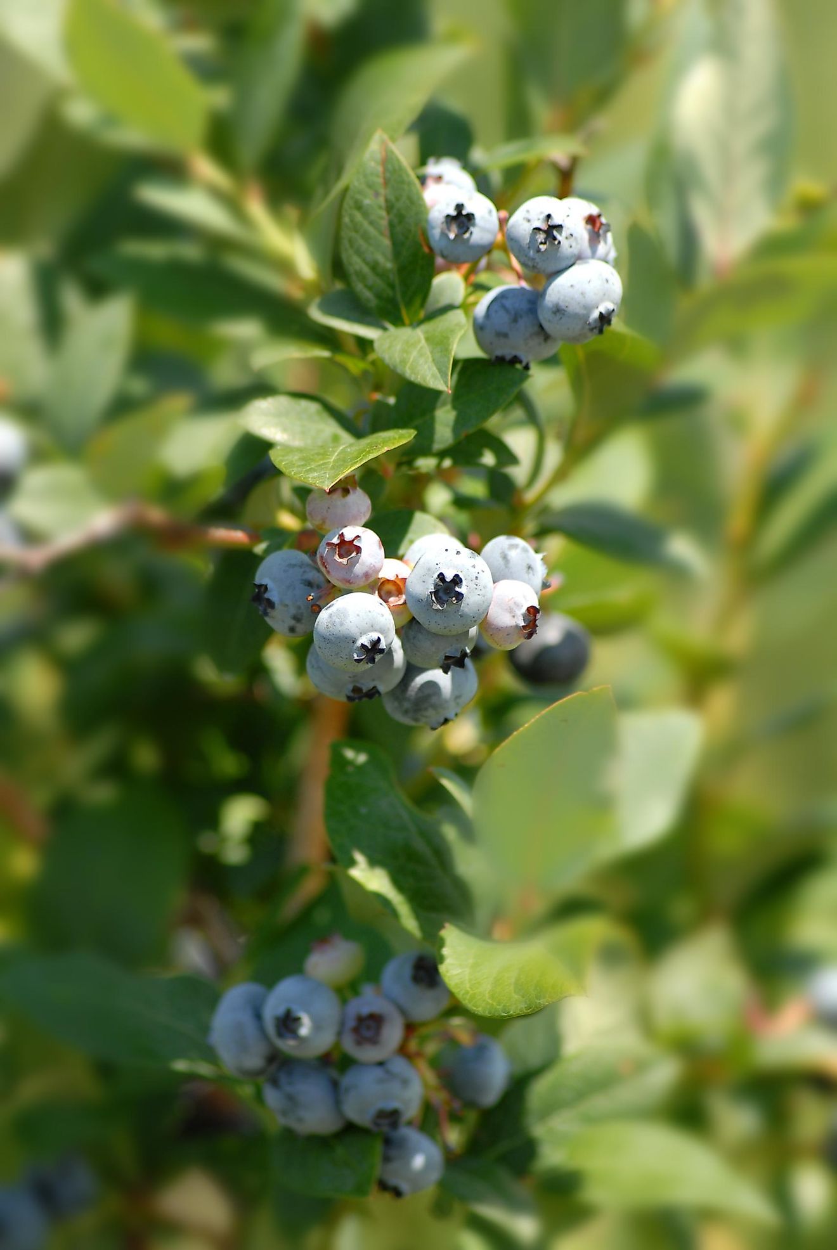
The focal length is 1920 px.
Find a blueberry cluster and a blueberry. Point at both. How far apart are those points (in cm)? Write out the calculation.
Blueberry cluster: pixel (401, 610), depth ≈ 26.2 cm
Blueberry: pixel (241, 1032), depth ≈ 28.9 cm
Offset across the image ≈ 6.8 cm
Depth offset = 28.9 − 26.2 = 2.7 cm
Straight-line distance = √(offset across the image² + depth offset²) = √(6.8² + 2.7²) = 7.3 cm
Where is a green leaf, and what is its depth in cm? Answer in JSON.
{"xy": [659, 1170], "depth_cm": 33.3}
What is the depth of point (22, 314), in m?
0.43
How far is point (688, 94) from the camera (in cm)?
37.9
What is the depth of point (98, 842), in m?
0.41
